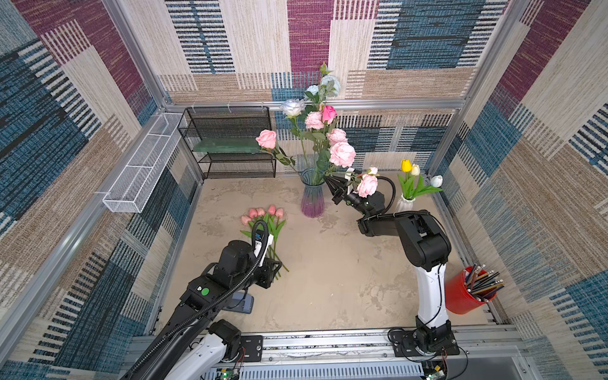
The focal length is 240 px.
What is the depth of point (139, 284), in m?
0.81
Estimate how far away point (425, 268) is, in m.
0.58
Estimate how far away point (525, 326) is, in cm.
75.0
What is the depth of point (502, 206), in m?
0.82
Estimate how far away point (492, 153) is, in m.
0.85
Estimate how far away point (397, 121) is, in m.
1.06
